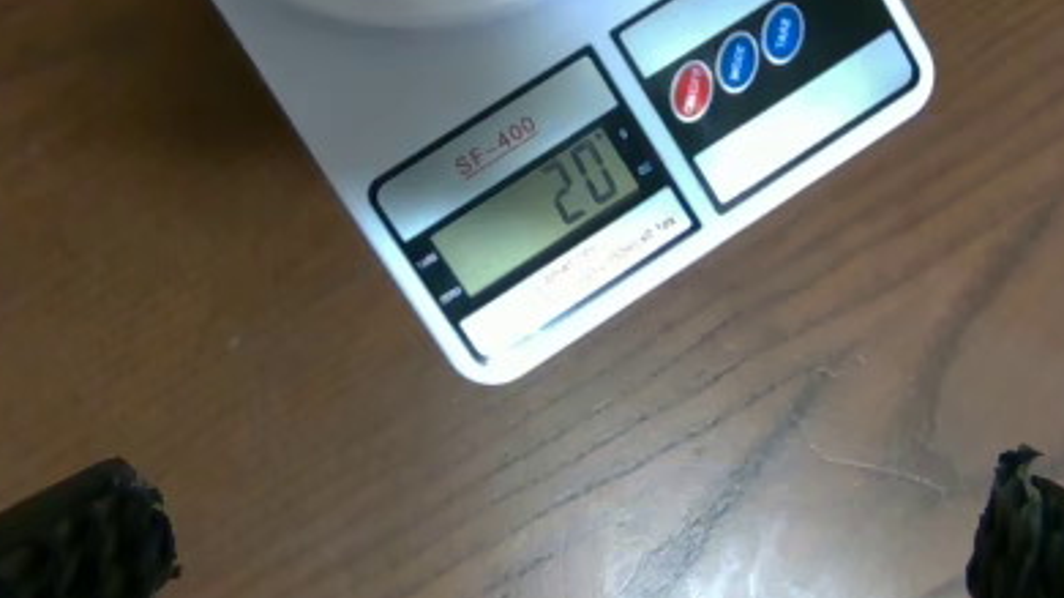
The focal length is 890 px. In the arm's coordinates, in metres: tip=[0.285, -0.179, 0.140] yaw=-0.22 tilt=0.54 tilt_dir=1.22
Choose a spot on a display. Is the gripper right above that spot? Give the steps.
Display: at (555, 200)
Going straight down, the gripper lands at: (530, 377)
Offset right in the image ≈ 0.005 m
Offset up in the image ≈ 0.046 m
Image right, in the arm's axes = (cos(yaw), sin(yaw)) = (cos(-0.22), sin(-0.22)) = (0.976, -0.218)
Image up, in the arm's axes = (-sin(yaw), cos(yaw)) = (0.218, 0.976)
Move = offset right · image right + offset up · image up = 0.005 · (0.976, -0.218) + 0.046 · (0.218, 0.976) = (0.015, 0.044) m
Goal = tip + move = (0.285, -0.179) + (0.015, 0.044) = (0.300, -0.135) m
Distance to move = √(0.015² + 0.044²) = 0.046 m
Lined up (within 0.02 m)? 0.046 ≥ 0.02, so no
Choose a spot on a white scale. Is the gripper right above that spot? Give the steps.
White scale: at (555, 140)
Going straight down, the gripper lands at: (530, 377)
Offset right in the image ≈ 0.005 m
Offset up in the image ≈ 0.062 m
Image right, in the arm's axes = (cos(yaw), sin(yaw)) = (cos(-0.22), sin(-0.22)) = (0.976, -0.218)
Image up, in the arm's axes = (-sin(yaw), cos(yaw)) = (0.218, 0.976)
Move = offset right · image right + offset up · image up = 0.005 · (0.976, -0.218) + 0.062 · (0.218, 0.976) = (0.018, 0.059) m
Goal = tip + move = (0.285, -0.179) + (0.018, 0.059) = (0.303, -0.120) m
Distance to move = √(0.018² + 0.059²) = 0.062 m
Lined up (within 0.02 m)? 0.062 ≥ 0.02, so no
